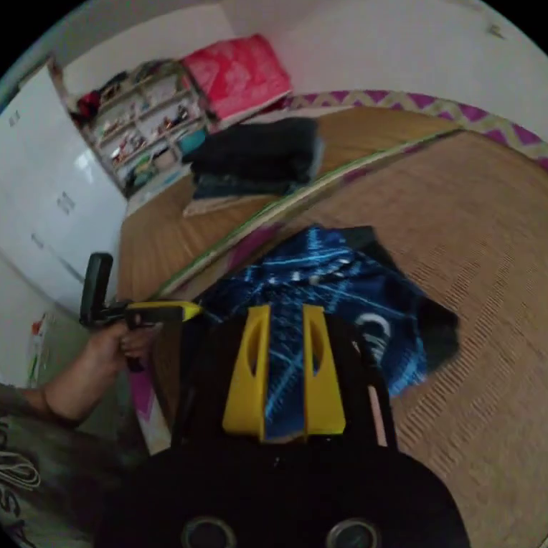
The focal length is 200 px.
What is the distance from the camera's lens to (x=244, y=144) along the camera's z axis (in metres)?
0.554

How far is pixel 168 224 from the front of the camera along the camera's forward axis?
0.849 m

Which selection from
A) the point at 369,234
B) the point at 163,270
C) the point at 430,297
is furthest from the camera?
the point at 163,270

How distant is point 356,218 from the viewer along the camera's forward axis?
1.531 ft

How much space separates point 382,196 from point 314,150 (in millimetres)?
223

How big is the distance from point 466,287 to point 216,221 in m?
0.708

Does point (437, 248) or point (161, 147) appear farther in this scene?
point (161, 147)

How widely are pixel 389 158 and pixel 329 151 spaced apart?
0.256 m

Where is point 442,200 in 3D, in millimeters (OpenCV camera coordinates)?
(446, -220, 416)

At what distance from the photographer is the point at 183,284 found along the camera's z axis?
21.52 inches

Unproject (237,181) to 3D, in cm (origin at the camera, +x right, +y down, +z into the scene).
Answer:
(-11.9, -29.7, 61.8)

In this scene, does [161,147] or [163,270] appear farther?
[161,147]

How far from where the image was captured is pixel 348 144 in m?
0.782

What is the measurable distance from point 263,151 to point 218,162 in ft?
0.505

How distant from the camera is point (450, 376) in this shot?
198 millimetres

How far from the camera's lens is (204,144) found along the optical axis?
24.16 inches

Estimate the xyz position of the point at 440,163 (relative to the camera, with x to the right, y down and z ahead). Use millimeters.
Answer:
(584, -431, 528)

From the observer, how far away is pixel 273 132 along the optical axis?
0.558m

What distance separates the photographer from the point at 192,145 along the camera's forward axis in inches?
95.30

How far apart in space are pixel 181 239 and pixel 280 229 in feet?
1.274

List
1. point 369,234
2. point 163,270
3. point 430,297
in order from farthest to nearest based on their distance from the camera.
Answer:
1. point 163,270
2. point 369,234
3. point 430,297

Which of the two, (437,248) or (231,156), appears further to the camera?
(231,156)

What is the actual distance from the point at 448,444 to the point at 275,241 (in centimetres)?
53.2
